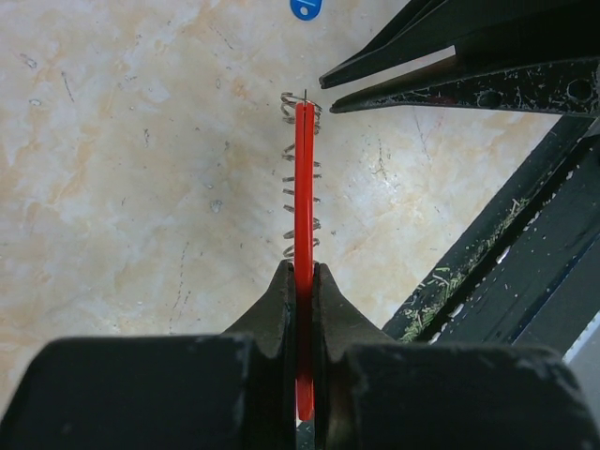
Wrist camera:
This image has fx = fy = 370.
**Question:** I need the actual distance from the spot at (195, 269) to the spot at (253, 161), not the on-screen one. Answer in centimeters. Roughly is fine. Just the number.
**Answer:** 9

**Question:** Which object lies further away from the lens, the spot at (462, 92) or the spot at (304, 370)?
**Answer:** spot at (462, 92)

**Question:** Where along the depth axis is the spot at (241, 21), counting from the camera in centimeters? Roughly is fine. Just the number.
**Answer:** 25

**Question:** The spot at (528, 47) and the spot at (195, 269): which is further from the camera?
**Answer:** spot at (195, 269)

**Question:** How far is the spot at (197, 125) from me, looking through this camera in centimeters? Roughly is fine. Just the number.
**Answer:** 25

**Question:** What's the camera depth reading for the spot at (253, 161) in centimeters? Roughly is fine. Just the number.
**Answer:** 26

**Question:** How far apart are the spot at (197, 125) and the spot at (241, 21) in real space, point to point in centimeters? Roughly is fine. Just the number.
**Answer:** 8

